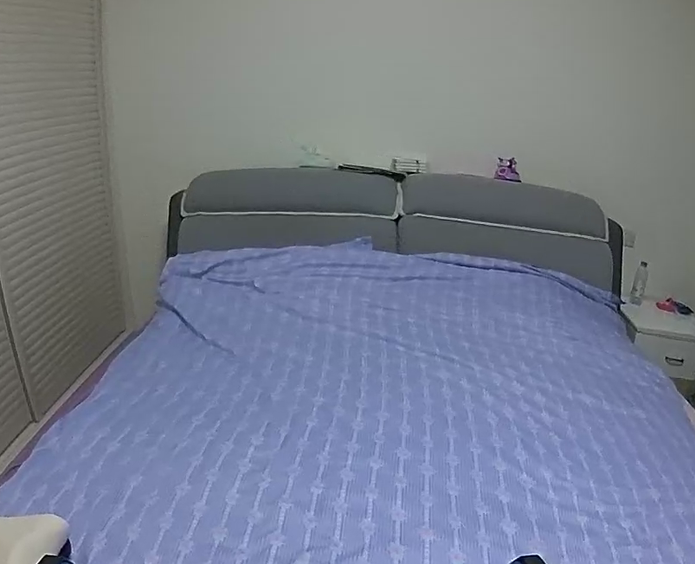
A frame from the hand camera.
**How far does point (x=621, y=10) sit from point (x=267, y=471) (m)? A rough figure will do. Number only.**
2.42

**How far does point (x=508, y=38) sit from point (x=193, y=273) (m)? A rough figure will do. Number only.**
1.67

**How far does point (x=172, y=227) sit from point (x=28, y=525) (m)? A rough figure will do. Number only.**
1.65

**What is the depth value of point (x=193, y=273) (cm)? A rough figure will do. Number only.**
184

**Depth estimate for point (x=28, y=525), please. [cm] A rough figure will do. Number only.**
72

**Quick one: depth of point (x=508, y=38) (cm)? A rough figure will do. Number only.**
212

